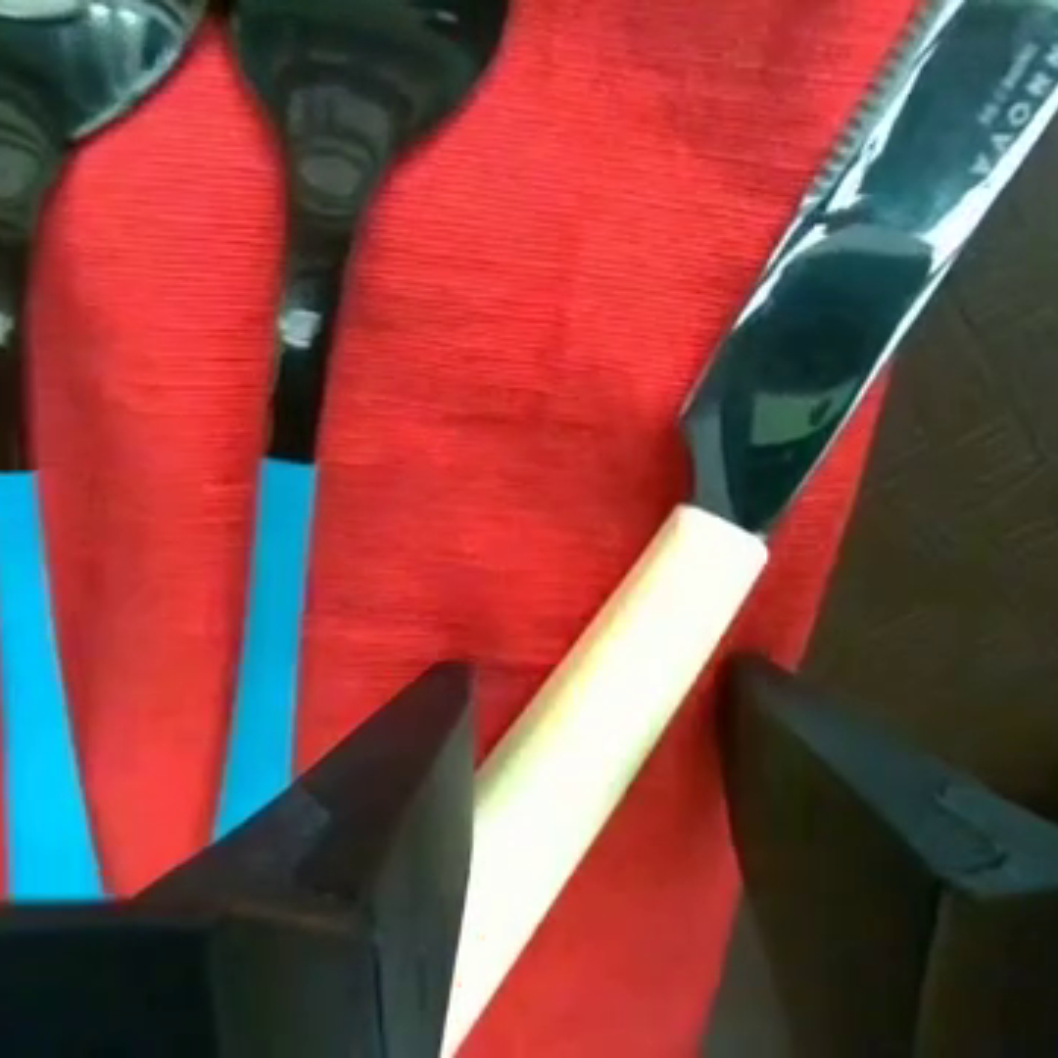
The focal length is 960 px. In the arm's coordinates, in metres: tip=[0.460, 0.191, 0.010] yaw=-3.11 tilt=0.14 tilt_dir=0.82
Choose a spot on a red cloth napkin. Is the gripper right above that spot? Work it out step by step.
Red cloth napkin: at (515, 354)
Spot straight below the gripper: (597, 695)
Gap right in the picture ≈ -0.010 m
Gap up in the picture ≈ 0.038 m
Picture right, in the arm's axes = (cos(yaw), sin(yaw)) = (cos(-3.11), sin(-3.11)) = (-1.000, -0.032)
Picture up, in the arm's axes = (-sin(yaw), cos(yaw)) = (0.032, -1.000)
Move = gap right · picture right + gap up · picture up = -0.010 · (-1.000, -0.032) + 0.038 · (0.032, -1.000) = (0.011, -0.038) m
New position = tip + move = (0.460, 0.191) + (0.011, -0.038) = (0.471, 0.153) m
Length of the move = √(0.011² + (-0.038)²) = 0.040 m
Lined up (within 0.02 m)? 0.040 ≥ 0.02, so no
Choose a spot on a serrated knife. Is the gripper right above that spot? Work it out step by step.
Serrated knife: at (839, 295)
Spot straight below the gripper: (597, 695)
Gap right in the picture ≈ 0.021 m
Gap up in the picture ≈ 0.044 m
Picture right, in the arm's axes = (cos(yaw), sin(yaw)) = (cos(-3.11), sin(-3.11)) = (-1.000, -0.032)
Picture up, in the arm's axes = (-sin(yaw), cos(yaw)) = (0.032, -1.000)
Move = gap right · picture right + gap up · picture up = 0.021 · (-1.000, -0.032) + 0.044 · (0.032, -1.000) = (-0.020, -0.045) m
New position = tip + move = (0.460, 0.191) + (-0.020, -0.045) = (0.440, 0.146) m
Length of the move = √((-0.020)² + (-0.045)²) = 0.049 m
Lined up (within 0.02 m)? 0.049 ≥ 0.02, so no
